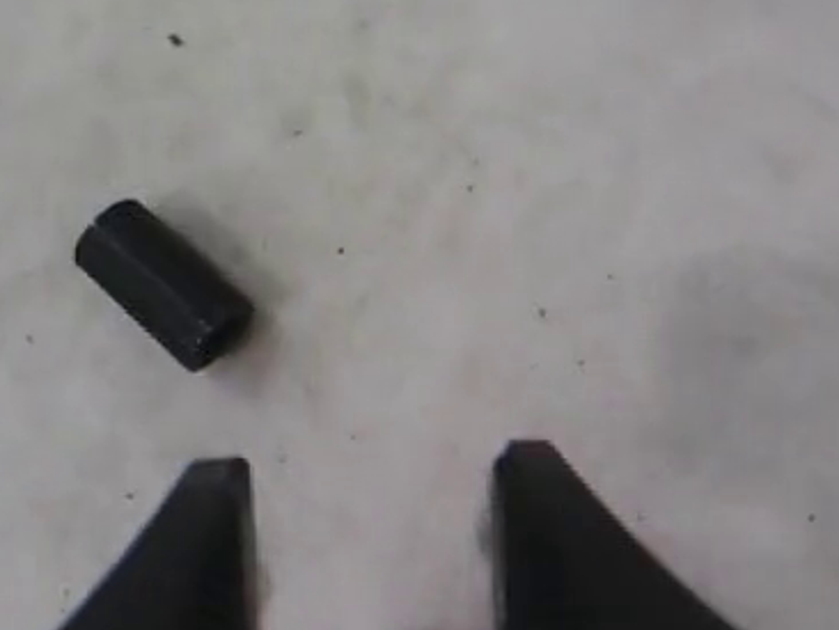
Q1. How far should the jaws open to grab the sleeve (centimeters)? Roughly is fine. Don't use digits.
A1. Two centimetres.

Q2. How long is the sleeve from one end to the other (centimeters)? Roughly is fine. Don't use digits.
A2. Four centimetres.

Q3. I want to know how far the sleeve is from the camera. I need it in centimeters. Roughly is fine. Don't use digits.
A3. Twenty-three centimetres.

